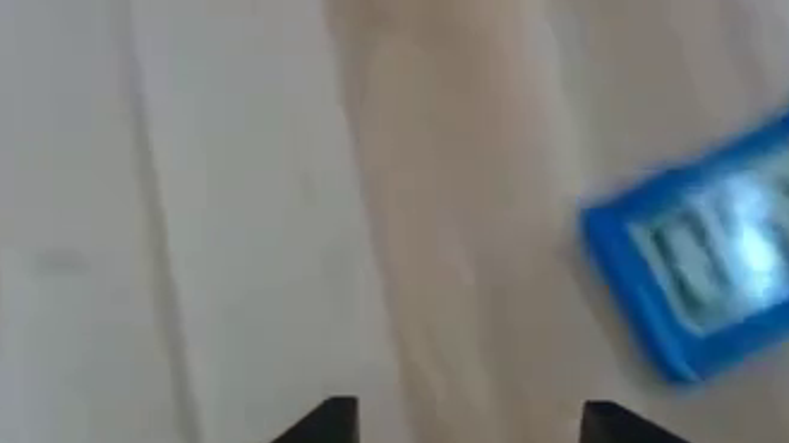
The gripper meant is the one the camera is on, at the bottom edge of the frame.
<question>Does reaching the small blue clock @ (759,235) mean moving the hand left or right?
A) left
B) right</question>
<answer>B</answer>
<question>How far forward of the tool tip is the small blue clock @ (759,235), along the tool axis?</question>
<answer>0.028m.</answer>
